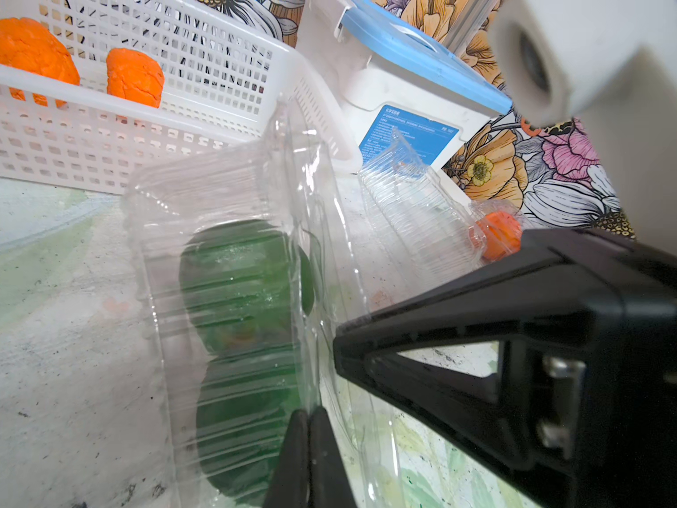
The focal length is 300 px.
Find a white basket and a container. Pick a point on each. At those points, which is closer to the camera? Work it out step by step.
White basket: pixel (82, 143), depth: about 21.3 cm
Container: pixel (399, 84), depth: about 37.6 cm
Comparison: 21.3 < 37.6
Closer to the camera: white basket
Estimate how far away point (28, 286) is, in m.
0.20
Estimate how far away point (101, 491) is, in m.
0.15
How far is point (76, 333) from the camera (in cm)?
19.0
